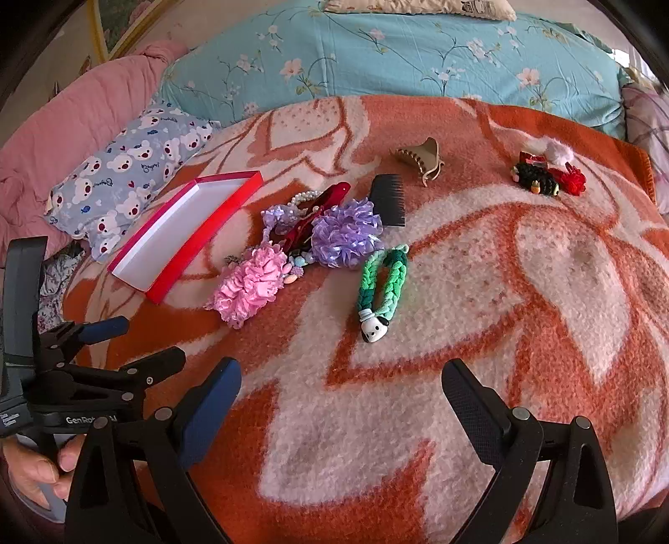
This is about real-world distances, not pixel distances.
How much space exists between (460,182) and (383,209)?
0.385 ft

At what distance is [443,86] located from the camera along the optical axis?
41.6 centimetres

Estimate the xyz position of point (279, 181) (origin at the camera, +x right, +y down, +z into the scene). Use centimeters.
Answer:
(-10.7, -18.7, 42.2)

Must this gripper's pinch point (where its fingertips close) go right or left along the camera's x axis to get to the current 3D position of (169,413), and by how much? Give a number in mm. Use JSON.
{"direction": "left", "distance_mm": 58}

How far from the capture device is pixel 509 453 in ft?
0.162

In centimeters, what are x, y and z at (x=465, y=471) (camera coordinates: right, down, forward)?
(7.0, 10.2, 10.4)

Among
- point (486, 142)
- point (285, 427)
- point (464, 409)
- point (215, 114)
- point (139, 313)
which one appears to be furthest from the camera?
point (215, 114)

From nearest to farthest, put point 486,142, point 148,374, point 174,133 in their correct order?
point 148,374 → point 486,142 → point 174,133

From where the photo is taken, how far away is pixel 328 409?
0.150 m

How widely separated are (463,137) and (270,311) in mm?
425

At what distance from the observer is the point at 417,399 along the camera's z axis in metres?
0.140

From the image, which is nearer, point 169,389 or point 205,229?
point 169,389

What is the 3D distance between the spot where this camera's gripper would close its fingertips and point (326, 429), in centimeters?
5.2

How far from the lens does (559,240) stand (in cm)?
19.5

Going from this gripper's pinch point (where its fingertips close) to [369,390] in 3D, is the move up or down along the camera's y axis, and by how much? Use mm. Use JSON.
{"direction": "down", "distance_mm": 28}

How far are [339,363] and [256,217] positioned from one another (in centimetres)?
27.8

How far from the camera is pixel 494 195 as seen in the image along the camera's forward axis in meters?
0.254

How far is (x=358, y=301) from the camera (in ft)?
0.615

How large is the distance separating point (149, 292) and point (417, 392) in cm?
31.8

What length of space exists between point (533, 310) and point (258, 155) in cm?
56.9

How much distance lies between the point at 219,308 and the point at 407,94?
581mm

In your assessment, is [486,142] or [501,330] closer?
[501,330]

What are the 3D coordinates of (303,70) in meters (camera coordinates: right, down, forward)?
(-0.089, -0.533, 0.463)

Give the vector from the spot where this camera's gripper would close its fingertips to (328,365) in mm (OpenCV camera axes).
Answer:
(-8, 17, 41)

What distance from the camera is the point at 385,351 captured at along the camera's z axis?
16.7 cm

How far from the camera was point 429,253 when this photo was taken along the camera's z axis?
0.741 ft

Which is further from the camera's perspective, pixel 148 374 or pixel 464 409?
pixel 148 374
